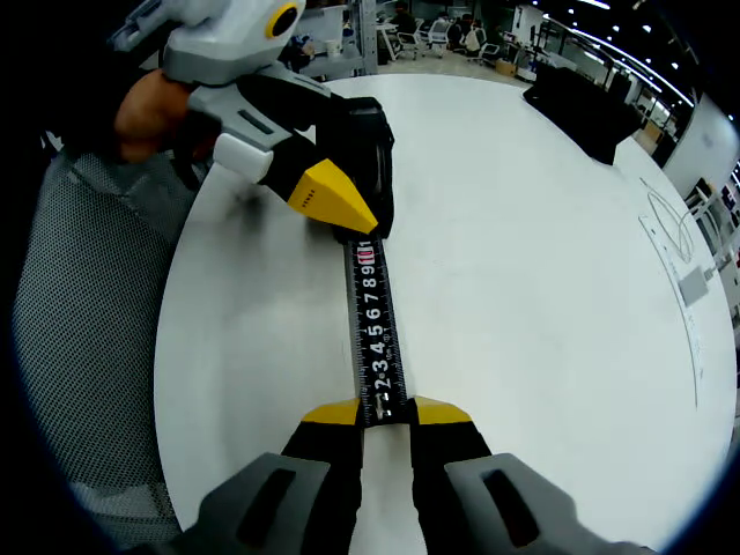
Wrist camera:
distance between the single blade at x=372, y=325 and pixel x=363, y=396 (centimeters) = 4
the single blade at x=372, y=325 distance from viewpoint (centimeters) = 13
depth at pixel x=177, y=376 (centimeters) = 13
